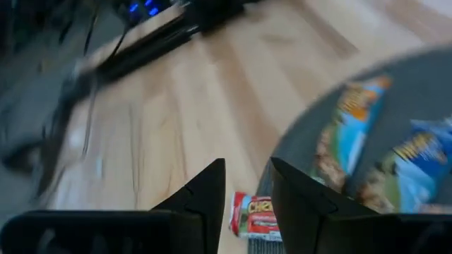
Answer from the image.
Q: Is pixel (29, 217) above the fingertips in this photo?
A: No
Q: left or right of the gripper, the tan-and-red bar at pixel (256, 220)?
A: Right
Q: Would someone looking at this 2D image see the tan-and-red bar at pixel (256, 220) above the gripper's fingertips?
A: No
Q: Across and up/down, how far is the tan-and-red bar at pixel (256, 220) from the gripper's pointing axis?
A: Right: 1.4 centimetres, down: 8.6 centimetres
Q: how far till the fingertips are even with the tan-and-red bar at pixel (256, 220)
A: 6.2 centimetres
